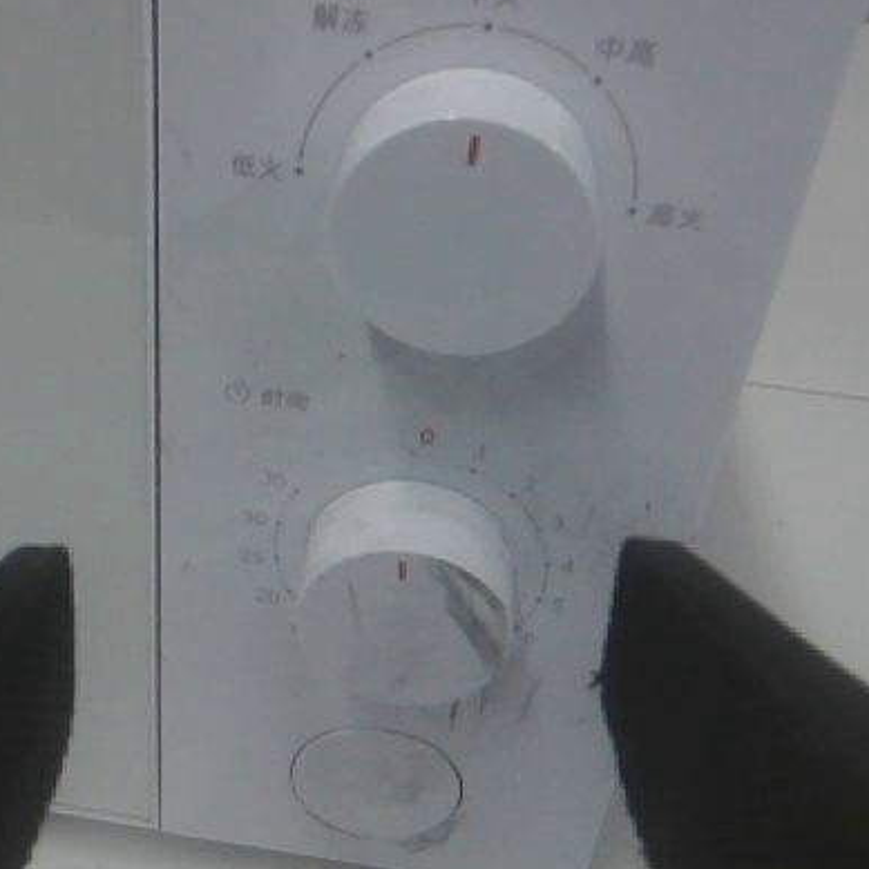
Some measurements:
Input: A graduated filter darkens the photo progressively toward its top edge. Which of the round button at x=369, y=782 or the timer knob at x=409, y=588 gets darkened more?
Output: the timer knob
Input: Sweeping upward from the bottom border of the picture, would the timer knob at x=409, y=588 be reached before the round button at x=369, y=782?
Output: no
